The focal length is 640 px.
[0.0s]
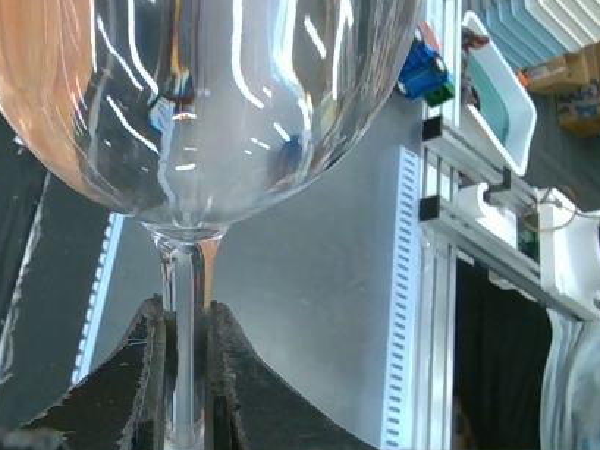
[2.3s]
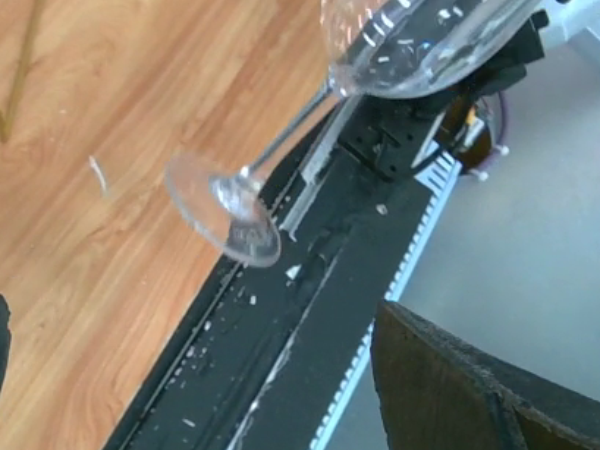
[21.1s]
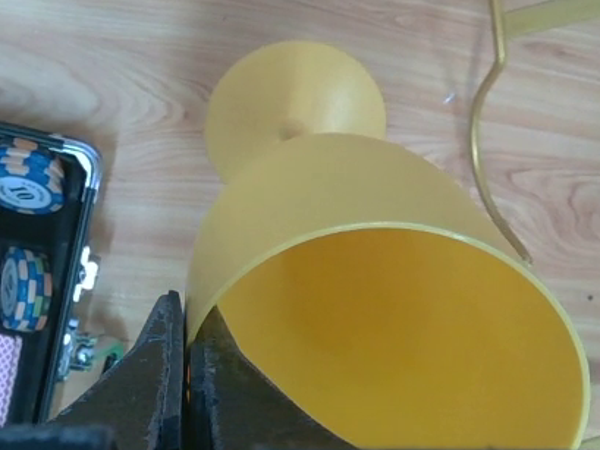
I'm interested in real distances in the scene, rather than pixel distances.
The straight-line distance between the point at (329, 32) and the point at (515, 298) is 21.5 cm.
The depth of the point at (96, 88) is 30.3 cm.
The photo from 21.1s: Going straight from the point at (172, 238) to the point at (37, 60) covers 11.2 cm.
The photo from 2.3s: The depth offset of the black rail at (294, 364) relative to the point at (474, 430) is 39.0 cm.
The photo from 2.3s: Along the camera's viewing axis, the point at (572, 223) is 69.0 cm out.
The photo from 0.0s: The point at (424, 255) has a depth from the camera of 77.0 cm.
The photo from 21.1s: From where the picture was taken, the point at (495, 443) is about 14.4 cm away.
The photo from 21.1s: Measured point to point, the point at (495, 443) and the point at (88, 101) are 24.2 cm apart.
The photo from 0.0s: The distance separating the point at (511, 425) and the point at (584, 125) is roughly 288.7 cm.
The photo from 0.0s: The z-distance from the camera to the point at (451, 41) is 91.7 cm.
